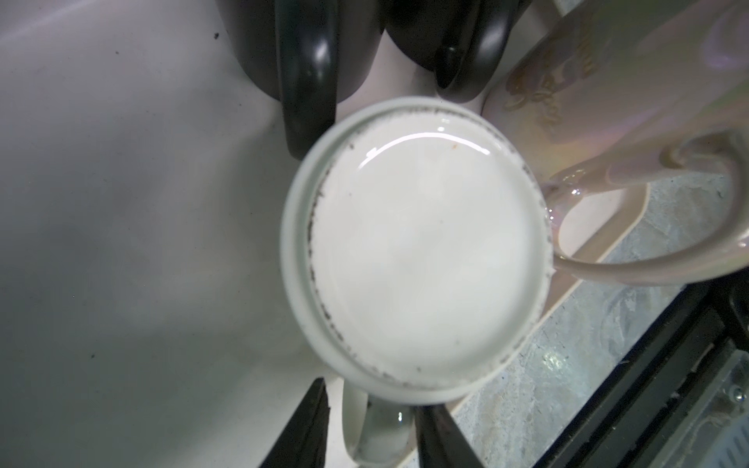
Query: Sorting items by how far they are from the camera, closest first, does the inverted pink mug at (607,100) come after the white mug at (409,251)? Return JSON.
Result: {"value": "yes"}
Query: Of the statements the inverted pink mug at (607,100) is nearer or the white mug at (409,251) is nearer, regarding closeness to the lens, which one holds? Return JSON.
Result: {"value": "the white mug is nearer"}
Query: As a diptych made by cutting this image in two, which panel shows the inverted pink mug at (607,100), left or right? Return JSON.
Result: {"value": "right"}
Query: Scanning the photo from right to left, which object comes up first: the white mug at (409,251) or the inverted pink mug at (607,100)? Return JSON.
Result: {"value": "the inverted pink mug"}
